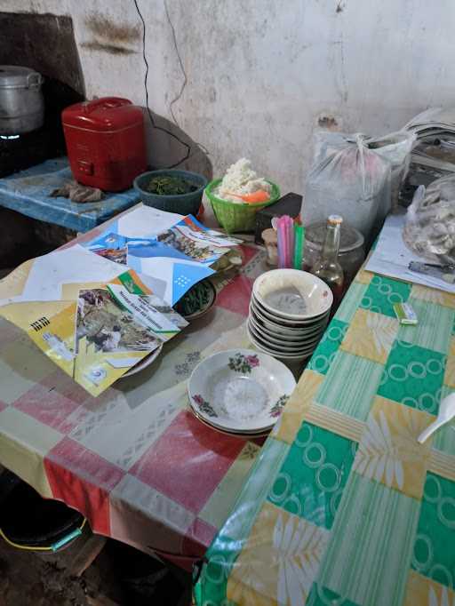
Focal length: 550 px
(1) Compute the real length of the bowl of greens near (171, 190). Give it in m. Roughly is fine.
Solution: 0.2 m
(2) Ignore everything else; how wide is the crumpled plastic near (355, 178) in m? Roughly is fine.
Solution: 0.4 m
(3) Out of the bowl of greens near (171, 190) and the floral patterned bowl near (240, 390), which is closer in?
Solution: The floral patterned bowl
